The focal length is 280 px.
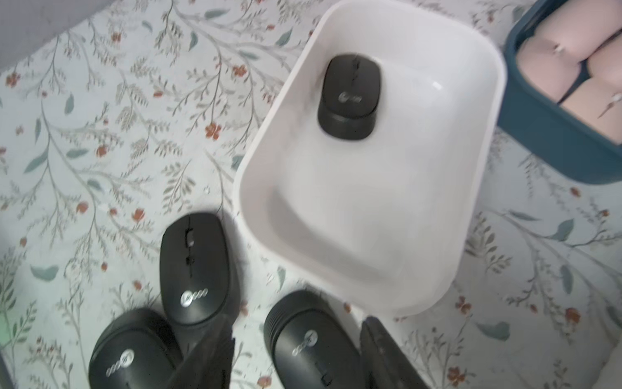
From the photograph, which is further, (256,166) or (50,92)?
(50,92)

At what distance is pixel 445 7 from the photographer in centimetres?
35.1

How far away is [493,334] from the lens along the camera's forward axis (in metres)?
0.24

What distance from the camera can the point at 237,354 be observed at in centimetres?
23.1

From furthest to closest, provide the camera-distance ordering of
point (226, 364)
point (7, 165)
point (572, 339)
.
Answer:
point (7, 165)
point (572, 339)
point (226, 364)

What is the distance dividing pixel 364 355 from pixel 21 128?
0.40 metres

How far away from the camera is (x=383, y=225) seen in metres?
0.27

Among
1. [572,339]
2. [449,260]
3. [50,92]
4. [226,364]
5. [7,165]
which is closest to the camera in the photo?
[226,364]

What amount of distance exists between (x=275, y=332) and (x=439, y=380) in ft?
0.44

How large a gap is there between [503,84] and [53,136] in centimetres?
44.3

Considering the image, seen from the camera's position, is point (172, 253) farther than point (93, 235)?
No

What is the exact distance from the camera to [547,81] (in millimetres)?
283

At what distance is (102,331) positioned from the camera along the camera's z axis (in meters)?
0.23

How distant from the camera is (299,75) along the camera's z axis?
0.773 ft

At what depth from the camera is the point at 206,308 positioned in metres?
0.21

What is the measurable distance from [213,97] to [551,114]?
31.8cm

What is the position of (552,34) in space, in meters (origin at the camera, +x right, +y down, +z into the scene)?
(0.266, -0.166, 0.312)

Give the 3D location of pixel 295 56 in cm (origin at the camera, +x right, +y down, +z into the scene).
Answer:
(-1.9, -15.3, 31.9)

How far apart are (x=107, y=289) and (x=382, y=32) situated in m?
0.36

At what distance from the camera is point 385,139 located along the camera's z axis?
0.960ft

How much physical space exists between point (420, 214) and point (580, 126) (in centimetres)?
13.8

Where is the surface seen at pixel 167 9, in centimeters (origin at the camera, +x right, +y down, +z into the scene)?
(-18.4, -22.1, 33.0)

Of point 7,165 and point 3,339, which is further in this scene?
point 7,165
